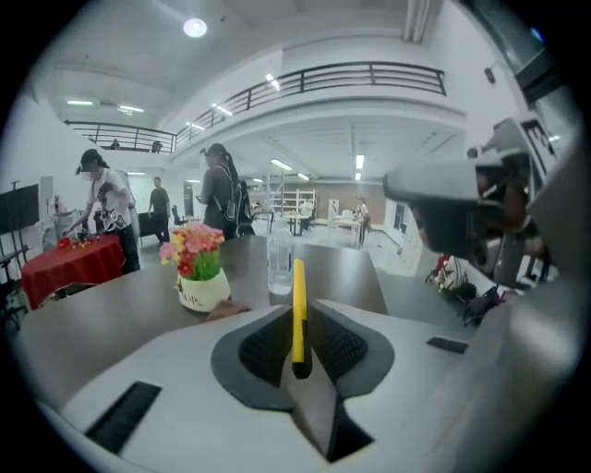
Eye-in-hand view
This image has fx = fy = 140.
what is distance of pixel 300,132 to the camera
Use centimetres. 267.8 centimetres
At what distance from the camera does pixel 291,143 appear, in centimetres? 322.8 centimetres
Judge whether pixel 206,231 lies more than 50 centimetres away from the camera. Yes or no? no
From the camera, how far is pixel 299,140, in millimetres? 3053 millimetres
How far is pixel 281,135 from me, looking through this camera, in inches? 110.9 inches
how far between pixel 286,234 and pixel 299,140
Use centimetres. 355.9 centimetres
